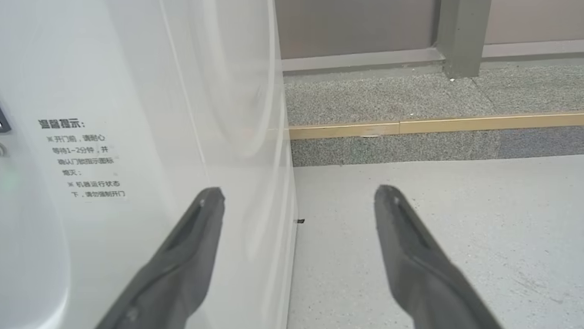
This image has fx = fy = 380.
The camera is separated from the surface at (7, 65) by 165 millimetres.
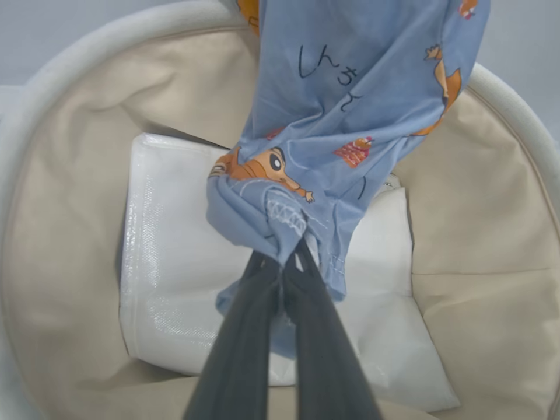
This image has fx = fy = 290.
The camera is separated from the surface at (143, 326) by 212 millimetres.
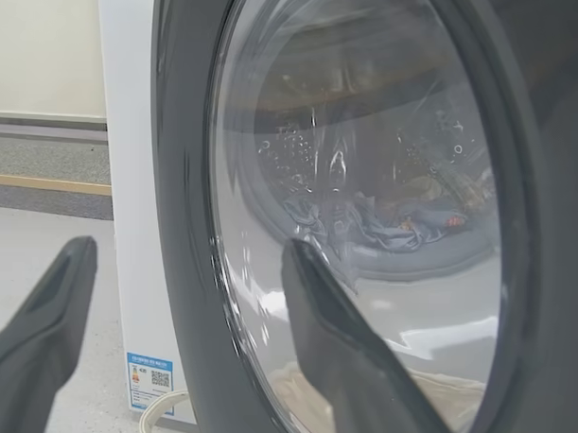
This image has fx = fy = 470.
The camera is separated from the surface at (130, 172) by 494 millimetres.
